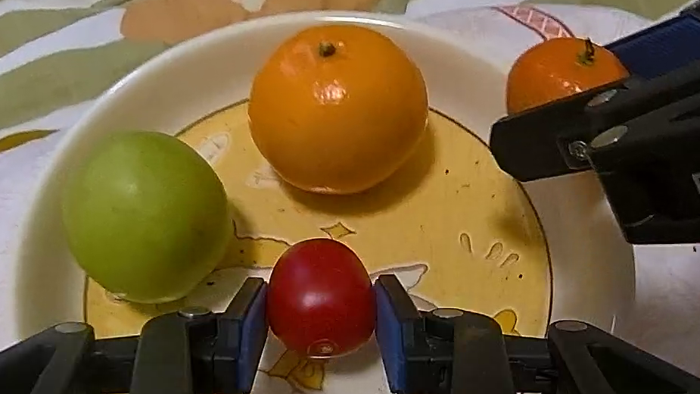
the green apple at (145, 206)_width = 0.051 m
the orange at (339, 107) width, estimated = 0.058 m
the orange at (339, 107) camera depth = 0.177 m
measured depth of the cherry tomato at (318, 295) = 0.138 m
